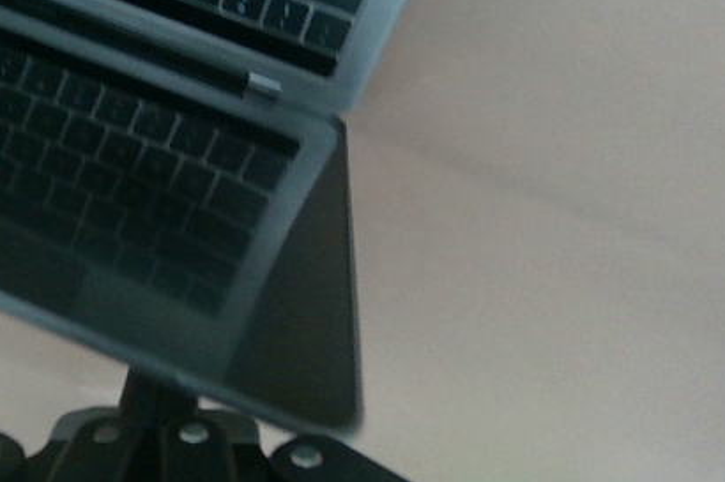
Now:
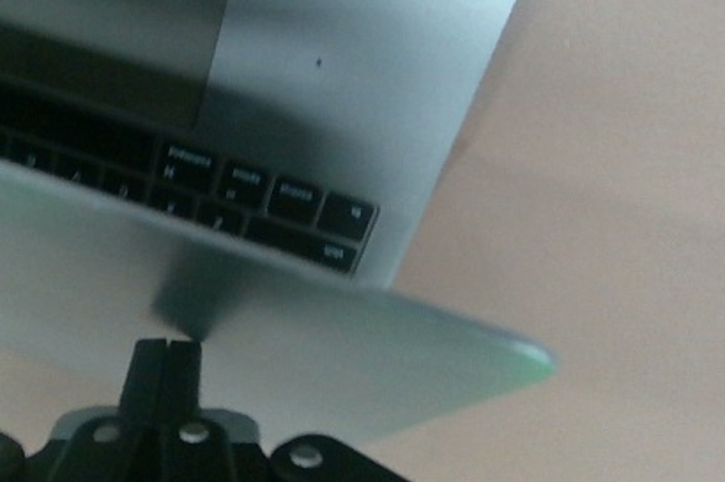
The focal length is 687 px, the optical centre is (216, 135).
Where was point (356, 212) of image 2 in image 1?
out of view
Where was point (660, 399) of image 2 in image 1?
[677, 62]
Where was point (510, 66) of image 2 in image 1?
out of view
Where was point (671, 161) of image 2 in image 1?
out of view
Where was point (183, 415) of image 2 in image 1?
on the gripper
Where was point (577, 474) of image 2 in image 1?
[589, 144]
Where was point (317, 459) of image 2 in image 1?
on the gripper
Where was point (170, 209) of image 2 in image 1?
out of view
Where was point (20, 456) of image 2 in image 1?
on the gripper
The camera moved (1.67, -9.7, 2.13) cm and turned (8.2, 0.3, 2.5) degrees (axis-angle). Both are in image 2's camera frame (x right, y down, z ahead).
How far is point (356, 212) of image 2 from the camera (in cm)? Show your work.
In image 1: out of view, so can't triangulate
Estimated depth ~ 23.9 cm
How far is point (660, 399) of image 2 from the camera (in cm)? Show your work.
In image 1: (677, 62)
Lens distortion: small
Without the rotation = (677, 62) rotated by (-8.2, -0.3, -2.5) degrees = (667, 141)
Parallax in y = 141 - 399 = -258 px
Pixels from centre = 141 - 135 = 6 px
Depth = (focal length * move down - pixels from centre * move ahead) / parallax = (687 * (-9.7) - 6 * 2.13) / (-258) = (-6663.9 - 12.78) / (-258) = -6676.68 / (-258) = 25.9 cm
